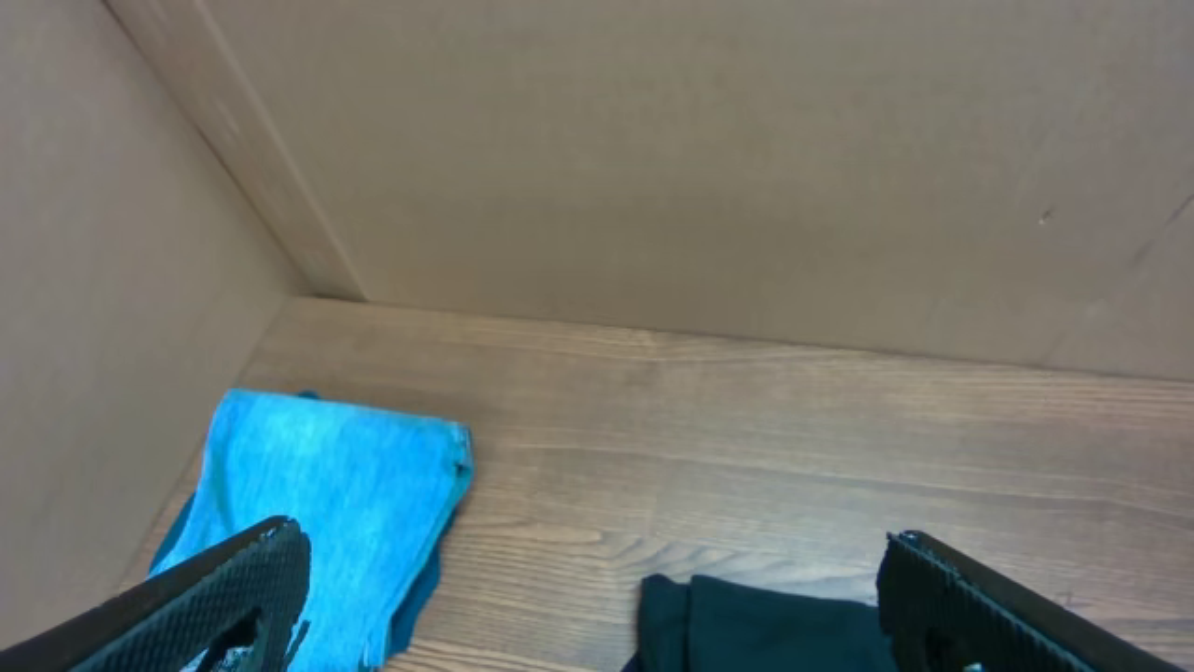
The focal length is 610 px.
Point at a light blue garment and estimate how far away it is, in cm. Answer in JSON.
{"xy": [359, 469], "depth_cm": 55.5}
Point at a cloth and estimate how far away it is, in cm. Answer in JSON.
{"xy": [715, 624], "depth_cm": 53.3}
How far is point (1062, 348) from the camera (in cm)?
65.5
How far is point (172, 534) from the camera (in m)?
0.61
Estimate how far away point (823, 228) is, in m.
0.57
